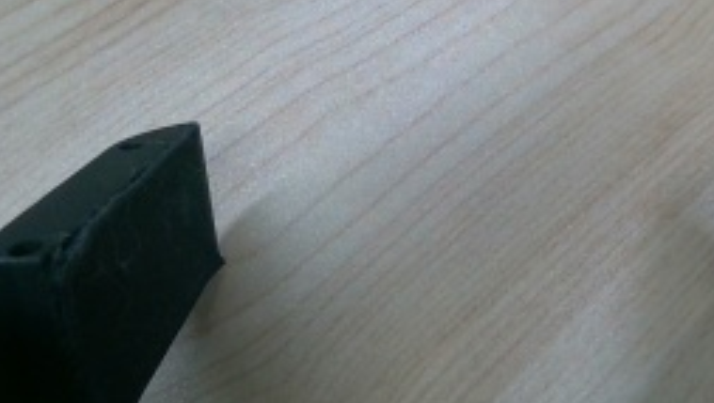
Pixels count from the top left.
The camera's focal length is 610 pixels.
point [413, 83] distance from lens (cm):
11
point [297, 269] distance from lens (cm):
10
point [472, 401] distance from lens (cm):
9
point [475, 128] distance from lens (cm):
11
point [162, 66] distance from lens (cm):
12
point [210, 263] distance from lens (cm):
10
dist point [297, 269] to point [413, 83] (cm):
4
